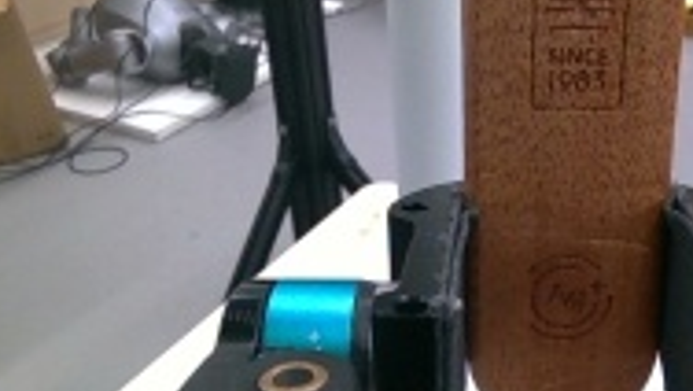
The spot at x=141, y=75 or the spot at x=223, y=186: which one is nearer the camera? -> Pretty sure it's the spot at x=223, y=186.
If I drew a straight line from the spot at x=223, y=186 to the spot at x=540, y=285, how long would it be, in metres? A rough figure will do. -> Roughly 2.1 m.
